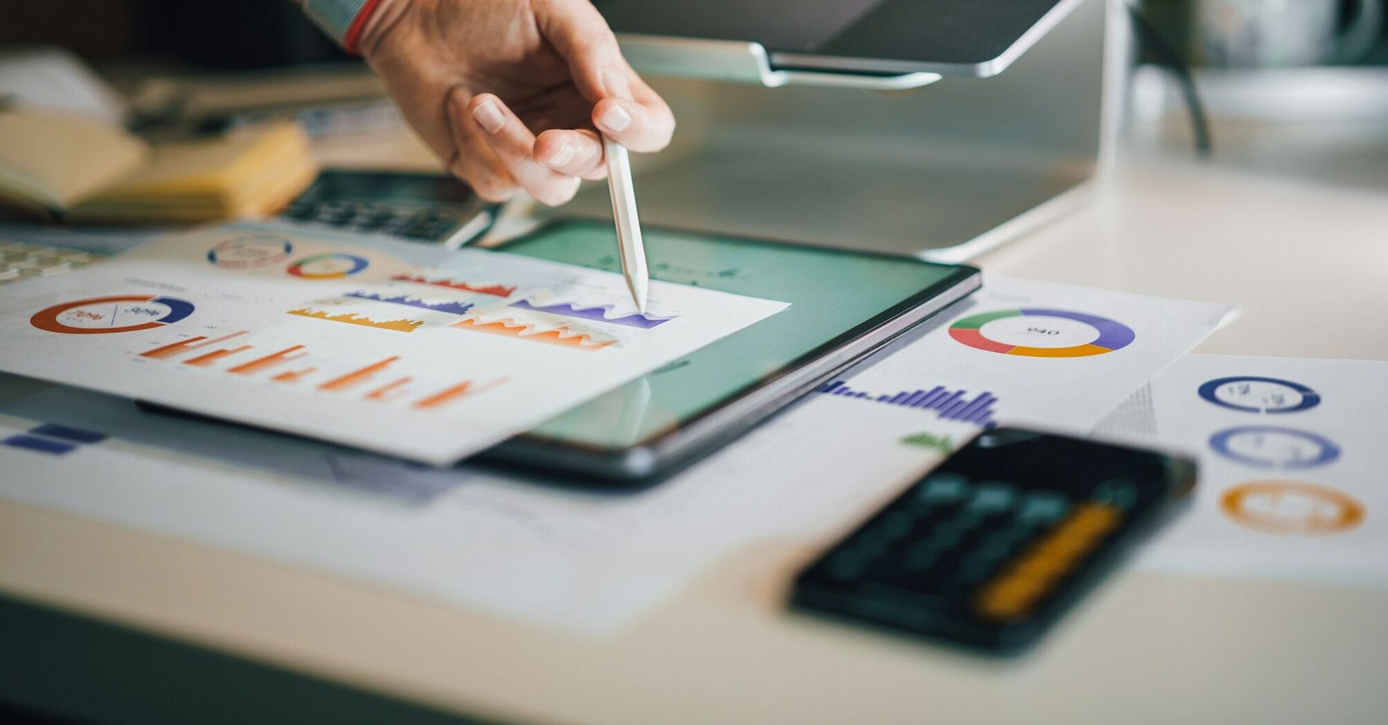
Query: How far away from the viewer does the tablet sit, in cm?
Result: 63.2
